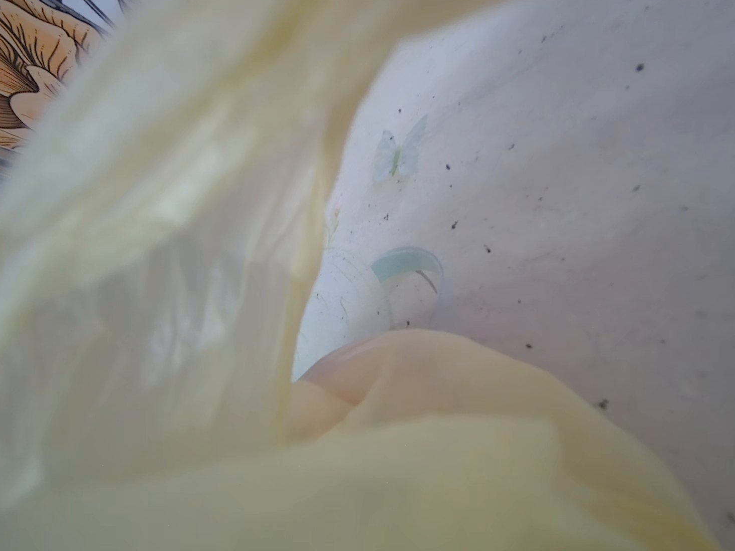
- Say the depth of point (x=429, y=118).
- ~18.2 cm
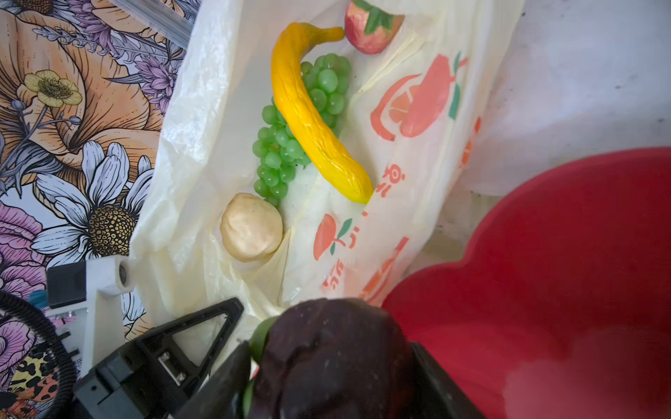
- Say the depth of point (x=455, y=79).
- ~11.4 cm
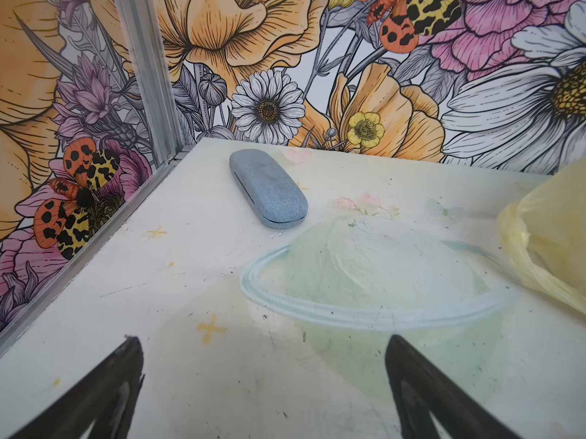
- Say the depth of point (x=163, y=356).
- ~18.6 cm
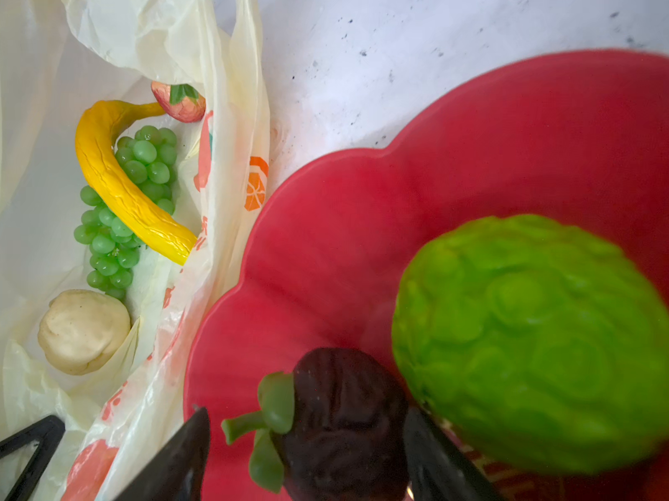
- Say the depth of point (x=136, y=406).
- ~14.4 cm
